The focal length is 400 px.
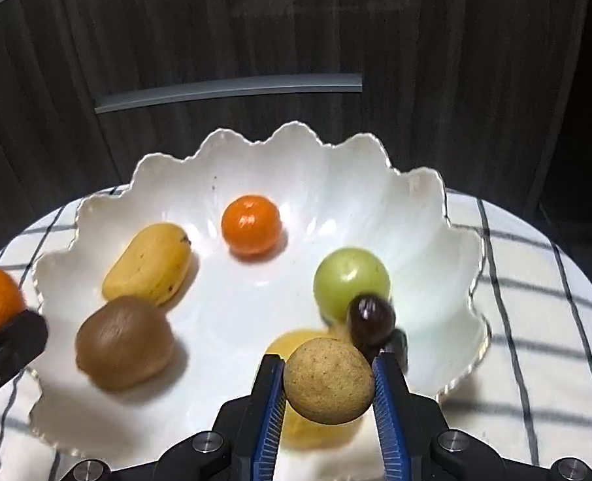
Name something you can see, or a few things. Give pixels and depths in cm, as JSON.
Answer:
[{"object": "white checked cloth", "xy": [551, 307], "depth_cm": 25.1}, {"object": "yellow mango", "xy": [150, 265], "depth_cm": 26.8}, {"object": "green fruit", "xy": [351, 282], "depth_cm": 23.0}, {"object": "brown kiwi", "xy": [124, 344], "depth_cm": 20.9}, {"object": "dark grape", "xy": [369, 318], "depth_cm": 20.5}, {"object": "small tan round fruit", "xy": [328, 380], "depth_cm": 10.5}]

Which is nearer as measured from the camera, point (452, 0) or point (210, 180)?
point (210, 180)

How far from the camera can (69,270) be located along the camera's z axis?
0.260m

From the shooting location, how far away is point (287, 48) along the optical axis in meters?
0.688

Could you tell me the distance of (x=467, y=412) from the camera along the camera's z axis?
209mm

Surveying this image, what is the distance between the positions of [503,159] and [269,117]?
19.83 inches

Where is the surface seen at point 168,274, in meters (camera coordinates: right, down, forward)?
(-0.089, 0.023, 0.273)

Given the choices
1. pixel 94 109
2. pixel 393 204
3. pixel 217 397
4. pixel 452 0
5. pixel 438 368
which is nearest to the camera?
pixel 438 368

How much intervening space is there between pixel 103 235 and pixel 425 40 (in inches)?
24.51

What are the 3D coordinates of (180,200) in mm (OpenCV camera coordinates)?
(-96, -34, 327)

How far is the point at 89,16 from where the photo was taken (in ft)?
2.151

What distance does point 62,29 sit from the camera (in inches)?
26.40

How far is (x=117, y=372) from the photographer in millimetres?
209

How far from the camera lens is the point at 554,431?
0.613 feet

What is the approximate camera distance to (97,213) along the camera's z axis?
287 millimetres

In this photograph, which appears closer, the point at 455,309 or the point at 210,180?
the point at 455,309

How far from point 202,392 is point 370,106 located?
2.157 ft

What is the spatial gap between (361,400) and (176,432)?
0.510 ft
